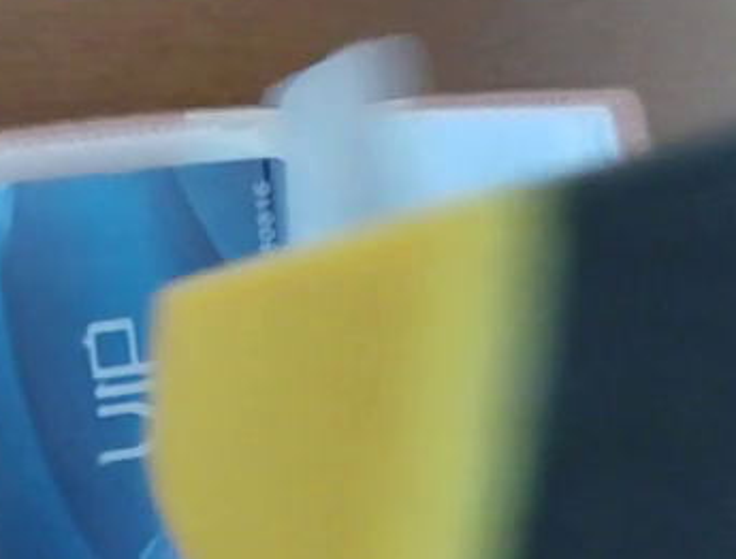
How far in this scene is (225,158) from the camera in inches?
5.56

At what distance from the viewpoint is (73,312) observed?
13.0 centimetres

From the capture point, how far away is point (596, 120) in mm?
181

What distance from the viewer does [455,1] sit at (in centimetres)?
16.9

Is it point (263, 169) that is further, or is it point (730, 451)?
point (263, 169)

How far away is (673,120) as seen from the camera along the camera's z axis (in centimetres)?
19.4

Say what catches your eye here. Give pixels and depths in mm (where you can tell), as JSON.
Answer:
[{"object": "translucent pocket leaf", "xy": [361, 103]}, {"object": "blue credit card", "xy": [62, 455], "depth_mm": 128}]

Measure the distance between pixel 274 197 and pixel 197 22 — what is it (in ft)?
0.108

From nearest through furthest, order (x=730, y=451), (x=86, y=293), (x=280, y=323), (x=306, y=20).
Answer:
(x=730, y=451) → (x=280, y=323) → (x=86, y=293) → (x=306, y=20)

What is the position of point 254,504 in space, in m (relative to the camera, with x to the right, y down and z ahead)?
(-0.007, 0.013, 0.052)

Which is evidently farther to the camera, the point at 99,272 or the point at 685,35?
the point at 685,35

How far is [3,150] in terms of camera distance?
0.423ft

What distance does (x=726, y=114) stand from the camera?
0.666ft

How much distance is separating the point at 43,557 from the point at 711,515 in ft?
0.389

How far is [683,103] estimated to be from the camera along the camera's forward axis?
0.644 feet

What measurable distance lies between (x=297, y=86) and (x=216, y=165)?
21mm

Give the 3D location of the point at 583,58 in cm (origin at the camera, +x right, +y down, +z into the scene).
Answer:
(4.7, -4.6, 18.3)

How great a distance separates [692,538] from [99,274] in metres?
0.114
